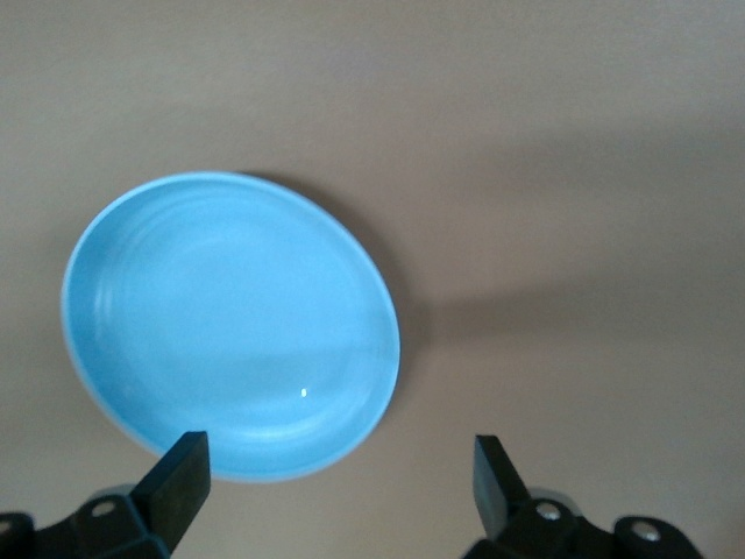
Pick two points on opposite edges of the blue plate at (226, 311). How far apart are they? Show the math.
Real span ≈ 19.7 cm
Edge pixels: (69, 259), (393, 388)
Span in pixels = √((393 − 69)² + (388 − 259)²) = 349 px
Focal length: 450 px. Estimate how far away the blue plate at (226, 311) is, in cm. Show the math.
Depth = focal length × real span / span in pixels = 450 × 19.7 / 349 = 25.4 cm
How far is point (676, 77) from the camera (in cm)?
22.1
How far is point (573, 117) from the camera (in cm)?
23.0
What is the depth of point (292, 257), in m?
0.257
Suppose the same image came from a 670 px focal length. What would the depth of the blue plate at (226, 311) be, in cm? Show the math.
Depth = focal length × real span / span in pixels = 670 × 19.7 / 349 = 37.8 cm
